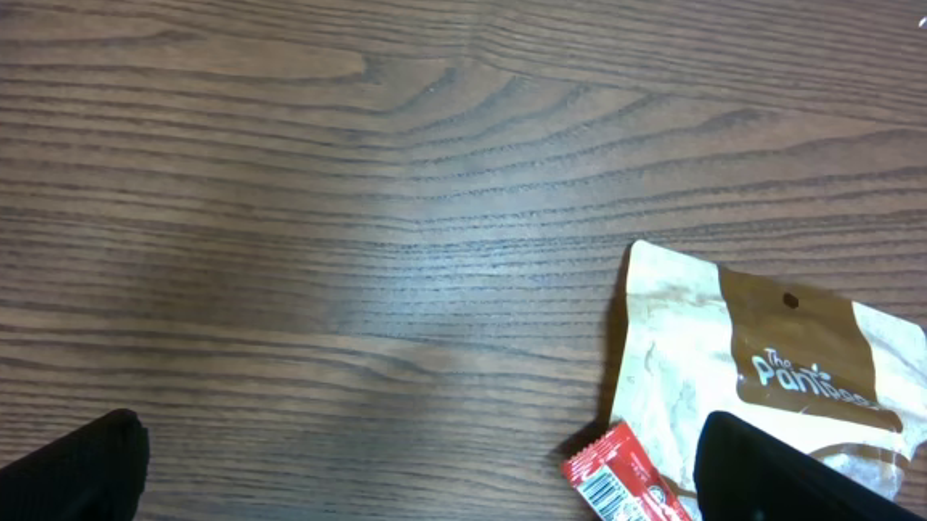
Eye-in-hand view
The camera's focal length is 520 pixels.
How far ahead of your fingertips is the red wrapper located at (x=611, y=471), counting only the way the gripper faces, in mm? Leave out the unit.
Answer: 81
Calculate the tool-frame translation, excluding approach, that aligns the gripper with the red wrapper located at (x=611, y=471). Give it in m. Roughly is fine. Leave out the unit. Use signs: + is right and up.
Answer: 0.08, -0.10
